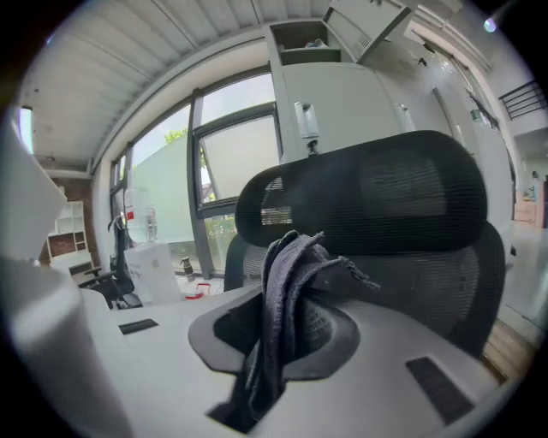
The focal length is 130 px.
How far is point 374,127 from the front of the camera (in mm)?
239

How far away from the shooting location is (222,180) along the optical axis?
1225mm

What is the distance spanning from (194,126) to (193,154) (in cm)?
35.4

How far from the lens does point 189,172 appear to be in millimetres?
1104

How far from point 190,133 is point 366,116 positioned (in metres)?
1.564

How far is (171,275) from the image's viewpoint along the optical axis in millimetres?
892

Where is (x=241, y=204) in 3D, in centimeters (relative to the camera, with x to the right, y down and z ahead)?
(-6.7, -3.0, 23.6)

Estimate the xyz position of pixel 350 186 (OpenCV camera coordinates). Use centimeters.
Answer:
(10.0, -4.7, 16.4)

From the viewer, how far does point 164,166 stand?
4.073ft

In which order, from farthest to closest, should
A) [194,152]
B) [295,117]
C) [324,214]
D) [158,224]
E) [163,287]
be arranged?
[158,224]
[194,152]
[163,287]
[295,117]
[324,214]

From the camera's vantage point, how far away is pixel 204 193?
1217 mm

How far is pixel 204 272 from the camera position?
1197mm

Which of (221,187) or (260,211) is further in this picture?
(221,187)

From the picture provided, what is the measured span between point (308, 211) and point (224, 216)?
114.5 centimetres

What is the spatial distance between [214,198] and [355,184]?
135.1 cm

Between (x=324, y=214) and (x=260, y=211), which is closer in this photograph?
(x=324, y=214)

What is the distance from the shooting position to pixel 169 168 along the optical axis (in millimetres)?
1227
